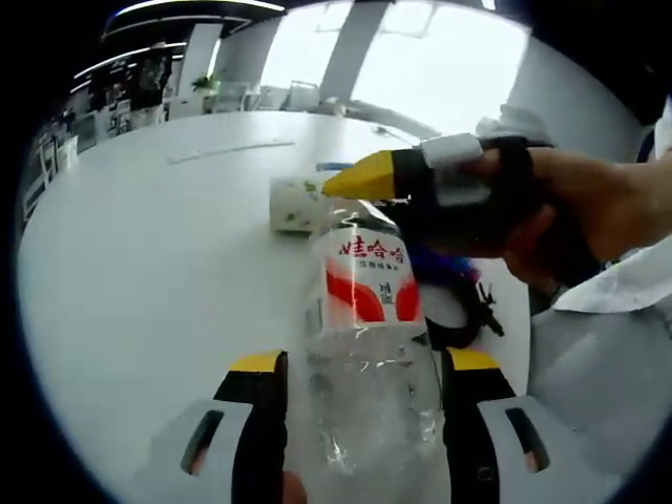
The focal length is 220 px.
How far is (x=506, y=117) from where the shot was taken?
126 mm

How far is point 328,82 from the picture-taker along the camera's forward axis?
90.62 inches

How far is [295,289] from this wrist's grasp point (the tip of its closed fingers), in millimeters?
67

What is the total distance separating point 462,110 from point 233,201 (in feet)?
8.016

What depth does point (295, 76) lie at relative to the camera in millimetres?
2565

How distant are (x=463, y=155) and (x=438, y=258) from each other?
0.142 meters

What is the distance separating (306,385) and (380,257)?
8.7 cm

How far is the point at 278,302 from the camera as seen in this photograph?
0.152 metres

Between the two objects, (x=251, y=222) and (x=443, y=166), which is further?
(x=251, y=222)

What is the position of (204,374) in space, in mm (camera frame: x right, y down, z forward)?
(-90, 68, 95)

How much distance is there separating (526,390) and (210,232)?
1.140ft

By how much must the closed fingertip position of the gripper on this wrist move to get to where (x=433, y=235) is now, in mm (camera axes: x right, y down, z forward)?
(50, -65, 9)

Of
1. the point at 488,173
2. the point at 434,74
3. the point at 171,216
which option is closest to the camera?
the point at 488,173

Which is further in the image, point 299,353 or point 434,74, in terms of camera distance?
point 434,74

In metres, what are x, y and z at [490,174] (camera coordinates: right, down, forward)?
(0.070, -0.044, 0.096)

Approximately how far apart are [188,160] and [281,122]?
0.494 metres

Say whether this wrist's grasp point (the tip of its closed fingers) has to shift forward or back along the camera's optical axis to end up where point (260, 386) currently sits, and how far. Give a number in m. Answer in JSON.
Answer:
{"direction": "back", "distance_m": 0.051}

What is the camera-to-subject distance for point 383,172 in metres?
0.115

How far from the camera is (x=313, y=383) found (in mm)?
115

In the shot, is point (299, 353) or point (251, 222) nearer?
point (299, 353)

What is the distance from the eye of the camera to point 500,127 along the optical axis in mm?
121

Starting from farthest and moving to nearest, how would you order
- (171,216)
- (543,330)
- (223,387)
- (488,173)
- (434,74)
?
(434,74), (543,330), (171,216), (488,173), (223,387)

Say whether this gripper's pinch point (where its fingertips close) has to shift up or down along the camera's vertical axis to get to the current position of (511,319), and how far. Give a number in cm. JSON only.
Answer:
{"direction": "down", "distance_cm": 2.4}

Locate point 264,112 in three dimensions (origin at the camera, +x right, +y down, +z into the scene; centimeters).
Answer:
(-42.8, -66.7, 79.2)

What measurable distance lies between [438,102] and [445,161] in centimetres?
251.5

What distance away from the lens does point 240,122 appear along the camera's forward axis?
565 mm

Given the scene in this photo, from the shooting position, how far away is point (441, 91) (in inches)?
69.06
